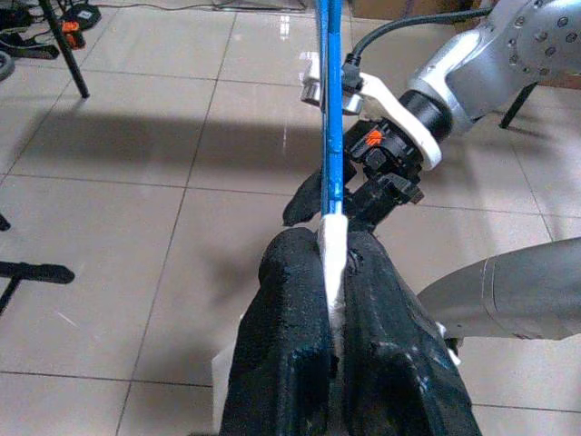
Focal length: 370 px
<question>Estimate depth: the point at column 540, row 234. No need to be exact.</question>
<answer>It's 112 cm away.</answer>
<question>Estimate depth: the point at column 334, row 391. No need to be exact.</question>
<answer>It's 7 cm away.</answer>
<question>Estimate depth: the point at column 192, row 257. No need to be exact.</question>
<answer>It's 100 cm away.</answer>
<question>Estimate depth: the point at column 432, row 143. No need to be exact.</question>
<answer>It's 25 cm away.</answer>
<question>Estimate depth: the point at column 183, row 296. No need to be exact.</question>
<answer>It's 94 cm away.</answer>
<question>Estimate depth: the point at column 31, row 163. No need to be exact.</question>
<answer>It's 115 cm away.</answer>
